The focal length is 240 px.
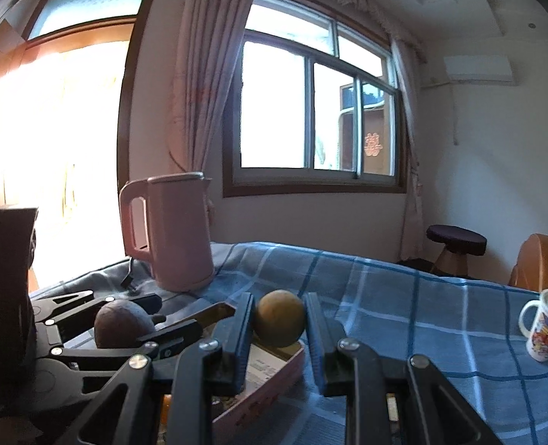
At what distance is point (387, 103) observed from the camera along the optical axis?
1987 millimetres

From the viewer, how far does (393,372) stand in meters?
0.061

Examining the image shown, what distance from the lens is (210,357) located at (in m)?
0.070

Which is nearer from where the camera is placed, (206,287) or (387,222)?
(206,287)

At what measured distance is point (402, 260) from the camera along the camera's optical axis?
90.60 inches

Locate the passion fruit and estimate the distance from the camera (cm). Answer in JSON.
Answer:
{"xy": [124, 323], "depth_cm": 11.7}

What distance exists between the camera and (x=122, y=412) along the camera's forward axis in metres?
0.038

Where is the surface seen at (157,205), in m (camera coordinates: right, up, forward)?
(-0.220, 0.036, 0.409)

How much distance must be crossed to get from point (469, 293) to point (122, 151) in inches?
52.53

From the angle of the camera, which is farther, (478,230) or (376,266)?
(478,230)

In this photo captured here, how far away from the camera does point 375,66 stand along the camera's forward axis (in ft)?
6.227

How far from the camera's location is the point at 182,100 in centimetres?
92.7

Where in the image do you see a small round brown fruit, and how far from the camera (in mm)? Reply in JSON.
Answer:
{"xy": [279, 317], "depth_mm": 100}

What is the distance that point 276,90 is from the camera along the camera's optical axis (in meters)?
1.370

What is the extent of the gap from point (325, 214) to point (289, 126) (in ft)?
2.176

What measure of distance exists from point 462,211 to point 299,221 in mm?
1822

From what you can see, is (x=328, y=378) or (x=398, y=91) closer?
(x=328, y=378)

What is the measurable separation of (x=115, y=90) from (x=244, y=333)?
1346mm

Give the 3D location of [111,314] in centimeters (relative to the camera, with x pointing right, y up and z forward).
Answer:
(-10.7, -5.7, 11.8)
